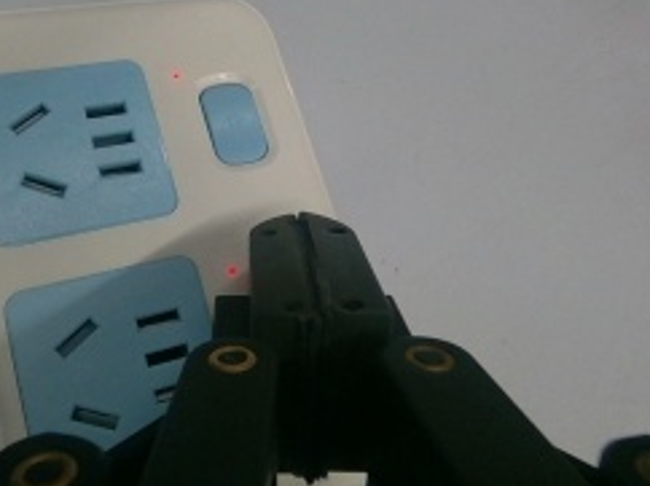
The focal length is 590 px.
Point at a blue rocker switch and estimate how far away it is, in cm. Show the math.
Pixel: (235, 119)
Edges: (223, 85), (246, 162)
Size in the image = sqrt((246 - 223)^2 + (162 - 85)^2) = 80 px
True size ≈ 1.7 cm
Depth = focal length * true size / size in the image = 590 * 1.7 / 80 = 12.5 cm
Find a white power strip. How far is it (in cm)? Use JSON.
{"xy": [65, 55], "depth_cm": 11.5}
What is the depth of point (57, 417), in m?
0.10
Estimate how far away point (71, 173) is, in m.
0.11
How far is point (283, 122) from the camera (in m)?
0.12
